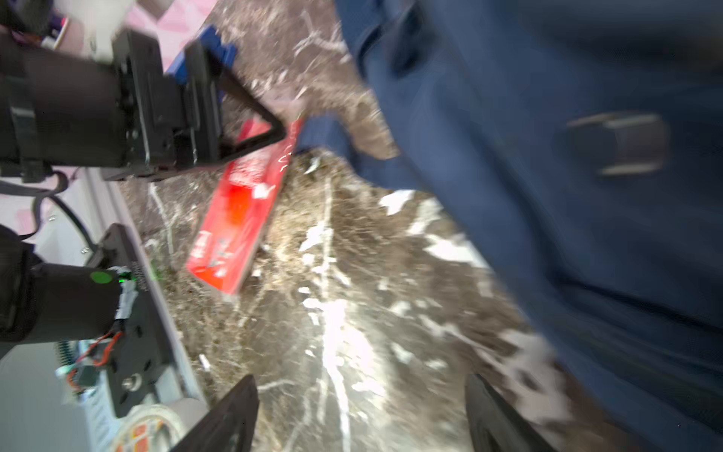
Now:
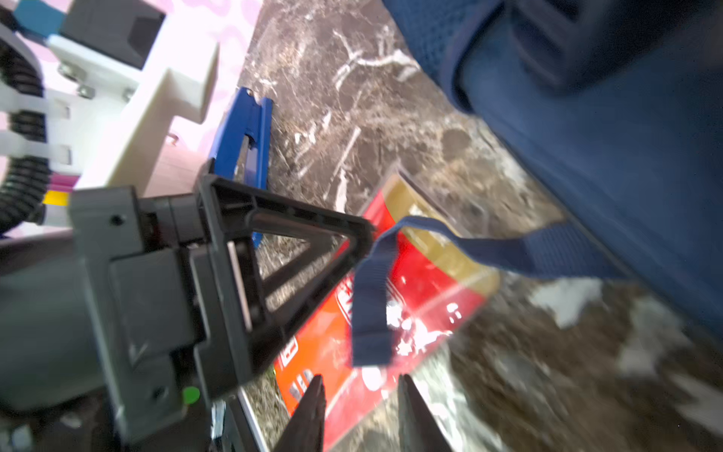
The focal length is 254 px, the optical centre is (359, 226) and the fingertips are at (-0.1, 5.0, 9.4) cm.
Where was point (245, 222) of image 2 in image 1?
[219, 78]
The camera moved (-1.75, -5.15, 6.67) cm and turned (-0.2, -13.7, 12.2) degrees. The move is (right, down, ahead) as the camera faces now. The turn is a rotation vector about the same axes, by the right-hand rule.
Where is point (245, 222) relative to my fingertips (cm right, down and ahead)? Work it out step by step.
Match in image 1: (219, 78)
Lens distortion: small, but non-square pixels can throw off triangulation
Depth ≈ 8.9 cm
Right of the camera = (x − centre x) × depth ÷ focal length = (245 − 359) × 8.9 ÷ 254 = -4.0 cm
Down from the camera = (y − centre y) × depth ÷ focal length = (222 − 226) × 8.9 ÷ 254 = -0.1 cm
Offset = (right, down, depth) − fingertips = (-4.0, -0.1, 8.9) − (-0.1, 5.0, 9.4) = (-3.9, -5.1, -0.5) cm
Would closing now pinch that exact spot? no
